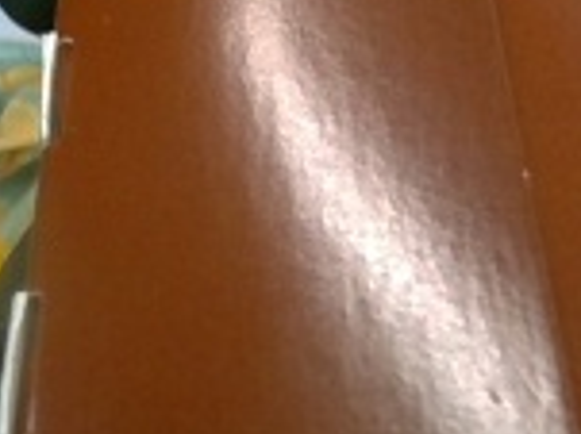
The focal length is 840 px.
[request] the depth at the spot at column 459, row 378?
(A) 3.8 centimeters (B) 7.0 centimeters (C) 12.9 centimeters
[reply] B
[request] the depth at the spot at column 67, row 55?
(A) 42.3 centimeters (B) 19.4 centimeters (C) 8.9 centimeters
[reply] C
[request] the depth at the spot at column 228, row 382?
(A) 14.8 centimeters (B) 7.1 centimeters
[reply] B
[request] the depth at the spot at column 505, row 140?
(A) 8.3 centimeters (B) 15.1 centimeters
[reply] A
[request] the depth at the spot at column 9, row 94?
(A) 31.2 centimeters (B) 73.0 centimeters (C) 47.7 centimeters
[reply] A
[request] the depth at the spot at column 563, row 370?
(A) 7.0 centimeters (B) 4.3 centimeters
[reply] A
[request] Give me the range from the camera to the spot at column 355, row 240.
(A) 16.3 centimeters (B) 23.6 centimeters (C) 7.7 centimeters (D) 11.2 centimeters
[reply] C
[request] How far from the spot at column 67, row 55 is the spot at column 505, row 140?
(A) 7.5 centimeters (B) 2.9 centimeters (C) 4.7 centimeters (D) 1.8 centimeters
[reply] C
